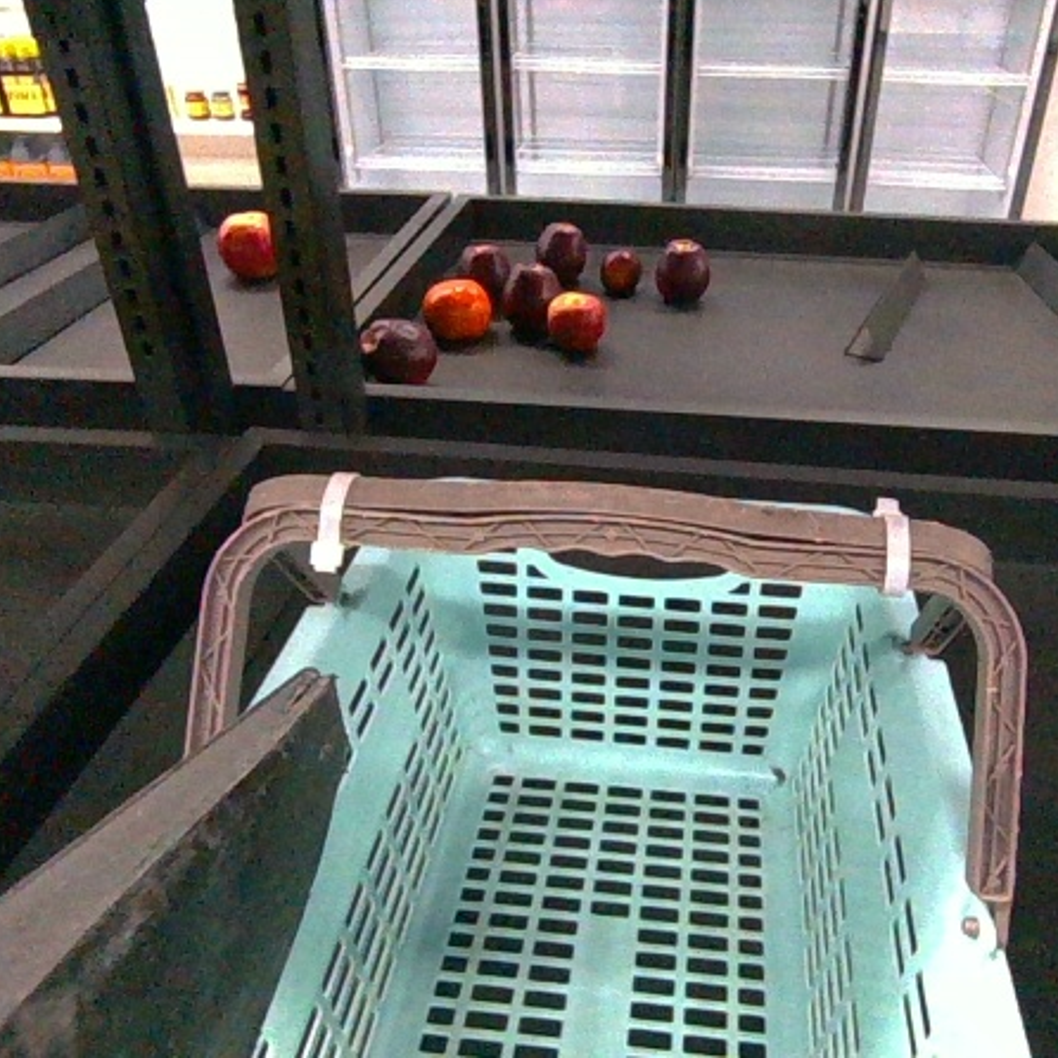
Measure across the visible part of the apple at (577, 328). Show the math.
True size ≈ 7.4 cm
Edge pixels: (577, 292), (577, 352)
Size in the image = 352 − 292 = 60 px
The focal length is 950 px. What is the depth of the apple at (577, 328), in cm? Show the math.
Distance = focal length × true size ÷ size in the image = 950 × 7.4 ÷ 60 = 117.2 cm
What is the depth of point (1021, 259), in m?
1.496
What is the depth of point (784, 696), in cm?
57.2
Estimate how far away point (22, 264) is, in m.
1.472
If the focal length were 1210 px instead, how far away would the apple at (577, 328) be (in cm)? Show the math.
Distance = focal length × true size ÷ size in the image = 1210 × 7.4 ÷ 60 = 149.2 cm
